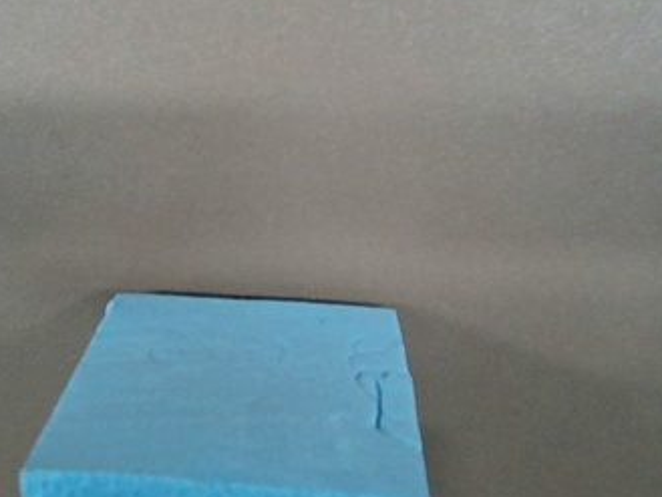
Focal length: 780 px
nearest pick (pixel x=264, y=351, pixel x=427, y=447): Pixel x=264, y=351.
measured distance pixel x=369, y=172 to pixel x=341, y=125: 0.011 m.
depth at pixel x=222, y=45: 0.149 m.
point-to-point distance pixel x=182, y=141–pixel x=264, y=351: 0.045 m.
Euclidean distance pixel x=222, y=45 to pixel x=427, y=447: 0.095 m.
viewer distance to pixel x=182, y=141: 0.154 m.
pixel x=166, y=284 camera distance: 0.160 m.
